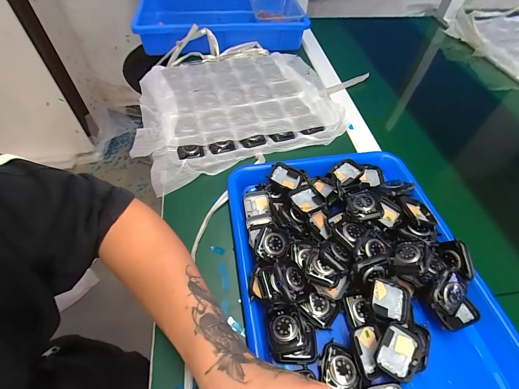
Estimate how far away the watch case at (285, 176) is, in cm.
37.5
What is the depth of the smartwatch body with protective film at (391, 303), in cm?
28.1
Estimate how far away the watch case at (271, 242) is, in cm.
31.4
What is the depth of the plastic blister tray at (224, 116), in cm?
50.8
